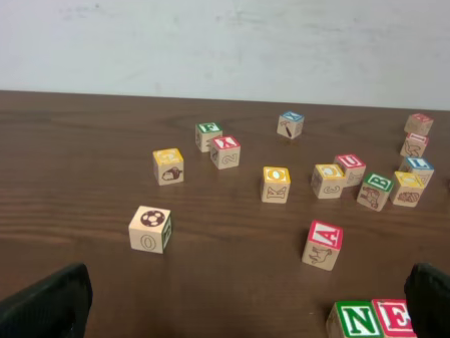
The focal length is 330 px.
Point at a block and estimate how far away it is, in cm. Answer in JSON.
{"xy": [150, 225], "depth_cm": 28.8}
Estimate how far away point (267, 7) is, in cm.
53.4
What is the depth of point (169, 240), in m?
0.32
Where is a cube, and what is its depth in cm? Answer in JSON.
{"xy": [168, 159], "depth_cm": 37.4}
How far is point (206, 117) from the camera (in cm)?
54.2
